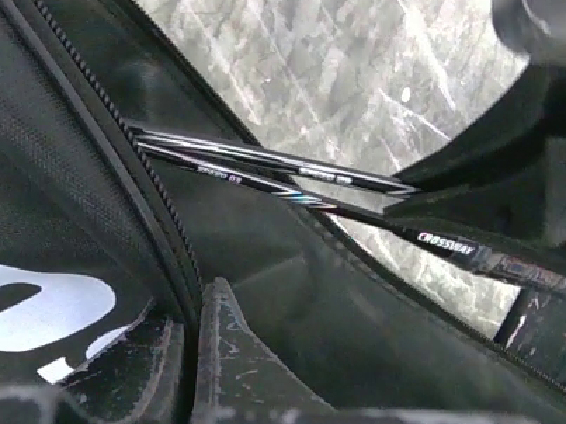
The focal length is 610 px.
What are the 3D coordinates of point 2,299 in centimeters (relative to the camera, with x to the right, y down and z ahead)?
(-11.0, 3.4, 22.7)

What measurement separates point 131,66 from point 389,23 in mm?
153

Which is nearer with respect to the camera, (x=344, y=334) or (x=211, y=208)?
(x=211, y=208)

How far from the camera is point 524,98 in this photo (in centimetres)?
16.8

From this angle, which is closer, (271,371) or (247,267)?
(271,371)

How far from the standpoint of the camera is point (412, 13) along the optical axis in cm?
34.4

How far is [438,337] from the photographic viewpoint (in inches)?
12.64

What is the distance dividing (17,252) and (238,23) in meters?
0.161

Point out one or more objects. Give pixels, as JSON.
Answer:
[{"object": "rackets", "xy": [291, 194]}]

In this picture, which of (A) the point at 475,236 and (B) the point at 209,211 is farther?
(B) the point at 209,211

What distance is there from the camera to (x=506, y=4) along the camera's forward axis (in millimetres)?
100

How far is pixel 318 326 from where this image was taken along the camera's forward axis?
30.5 centimetres

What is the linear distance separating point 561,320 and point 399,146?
6.29 inches

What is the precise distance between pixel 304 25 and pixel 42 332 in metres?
0.200

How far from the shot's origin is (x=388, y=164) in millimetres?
345

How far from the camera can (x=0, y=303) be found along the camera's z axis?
8.97 inches

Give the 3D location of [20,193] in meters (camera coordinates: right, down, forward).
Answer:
(-0.093, -0.007, 0.207)

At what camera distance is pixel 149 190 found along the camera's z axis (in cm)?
11.9
